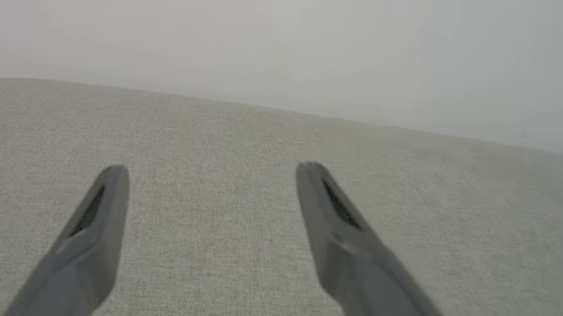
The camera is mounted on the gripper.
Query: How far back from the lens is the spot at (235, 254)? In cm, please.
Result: It's roughly 28.8 cm from the lens.
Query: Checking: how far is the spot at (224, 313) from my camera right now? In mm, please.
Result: I'd estimate 253 mm.
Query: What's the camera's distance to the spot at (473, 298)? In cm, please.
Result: The spot at (473, 298) sits about 29.4 cm away.
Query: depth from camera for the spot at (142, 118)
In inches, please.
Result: 16.4 in or so.
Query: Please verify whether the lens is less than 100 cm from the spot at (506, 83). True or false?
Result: True.
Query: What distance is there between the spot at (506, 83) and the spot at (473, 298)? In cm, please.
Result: 60.0 cm or so.
